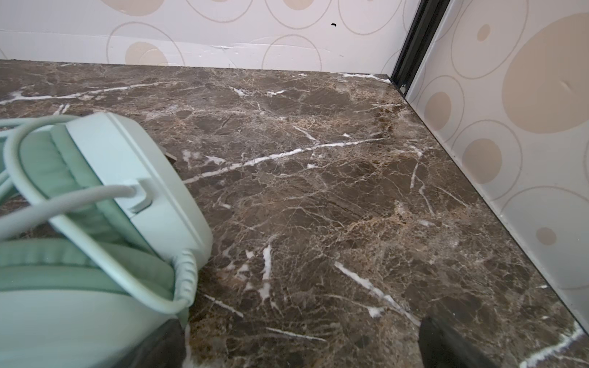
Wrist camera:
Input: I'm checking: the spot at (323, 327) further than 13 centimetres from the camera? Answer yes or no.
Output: yes
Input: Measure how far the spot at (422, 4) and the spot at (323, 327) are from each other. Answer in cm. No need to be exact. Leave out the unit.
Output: 45
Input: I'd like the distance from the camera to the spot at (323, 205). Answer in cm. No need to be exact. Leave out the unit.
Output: 22
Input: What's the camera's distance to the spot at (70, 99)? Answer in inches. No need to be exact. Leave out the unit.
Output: 11
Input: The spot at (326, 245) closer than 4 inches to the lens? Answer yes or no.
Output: no
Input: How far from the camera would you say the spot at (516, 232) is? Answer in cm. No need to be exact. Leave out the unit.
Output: 28
